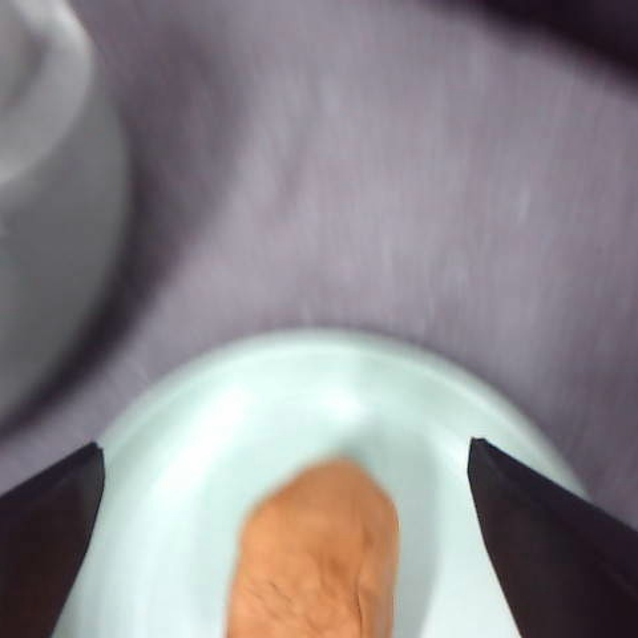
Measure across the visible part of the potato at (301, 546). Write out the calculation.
Actual span ~ 5.0 cm
Edges: (239, 546), (398, 546)
Apparent span = 398 - 239 = 159 px
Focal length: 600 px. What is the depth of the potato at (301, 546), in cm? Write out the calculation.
Depth = focal length * actual span / apparent span = 600 * 5.0 / 159 = 18.9 cm
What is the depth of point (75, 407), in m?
0.272
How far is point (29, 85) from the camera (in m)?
0.196
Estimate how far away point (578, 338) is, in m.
0.244
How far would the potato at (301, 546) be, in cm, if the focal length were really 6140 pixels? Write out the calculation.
Depth = focal length * actual span / apparent span = 6140 * 5.0 / 159 = 193.1 cm
